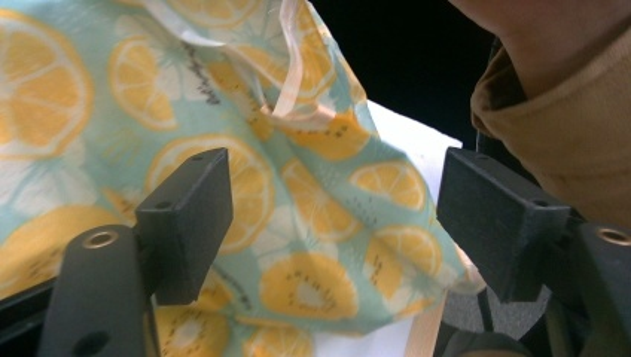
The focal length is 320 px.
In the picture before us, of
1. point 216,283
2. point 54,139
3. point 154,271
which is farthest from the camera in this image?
point 216,283

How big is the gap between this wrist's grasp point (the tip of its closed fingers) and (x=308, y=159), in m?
0.035

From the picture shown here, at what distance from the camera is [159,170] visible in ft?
0.385

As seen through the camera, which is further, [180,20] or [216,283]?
[216,283]

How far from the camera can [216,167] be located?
0.307 ft

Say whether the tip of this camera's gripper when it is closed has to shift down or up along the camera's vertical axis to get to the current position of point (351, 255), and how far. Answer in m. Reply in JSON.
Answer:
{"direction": "down", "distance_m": 0.040}

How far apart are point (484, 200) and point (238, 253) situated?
0.326ft

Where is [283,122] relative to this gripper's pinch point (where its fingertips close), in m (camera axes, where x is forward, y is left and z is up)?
(0.025, 0.018, 0.018)

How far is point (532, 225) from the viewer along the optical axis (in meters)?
0.072

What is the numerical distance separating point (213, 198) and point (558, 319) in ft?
0.289

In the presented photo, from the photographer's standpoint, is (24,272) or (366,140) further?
(366,140)

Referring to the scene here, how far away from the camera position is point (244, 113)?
0.136m

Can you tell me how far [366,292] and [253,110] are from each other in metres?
0.098

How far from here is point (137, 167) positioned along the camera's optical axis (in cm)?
12.2

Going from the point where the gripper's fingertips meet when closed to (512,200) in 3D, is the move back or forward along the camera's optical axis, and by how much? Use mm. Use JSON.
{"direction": "back", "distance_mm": 32}

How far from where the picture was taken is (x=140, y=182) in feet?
0.384

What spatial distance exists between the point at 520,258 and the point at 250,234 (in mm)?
100

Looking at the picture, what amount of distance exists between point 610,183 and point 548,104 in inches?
2.15

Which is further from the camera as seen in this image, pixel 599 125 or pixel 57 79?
pixel 599 125

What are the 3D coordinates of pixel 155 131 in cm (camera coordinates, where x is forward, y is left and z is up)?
(12.2, 6.1, 1.8)

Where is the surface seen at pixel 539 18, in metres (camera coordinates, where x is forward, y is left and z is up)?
(0.133, -0.093, 0.067)

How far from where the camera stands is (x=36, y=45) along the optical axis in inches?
4.14

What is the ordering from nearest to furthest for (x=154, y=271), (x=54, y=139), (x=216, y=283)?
(x=154, y=271) < (x=54, y=139) < (x=216, y=283)

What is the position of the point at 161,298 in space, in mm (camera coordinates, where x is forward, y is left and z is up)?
(77, 37, -29)

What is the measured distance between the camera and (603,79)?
0.132 metres

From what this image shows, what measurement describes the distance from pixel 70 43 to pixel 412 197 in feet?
0.461

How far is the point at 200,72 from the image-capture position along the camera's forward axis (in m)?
0.128
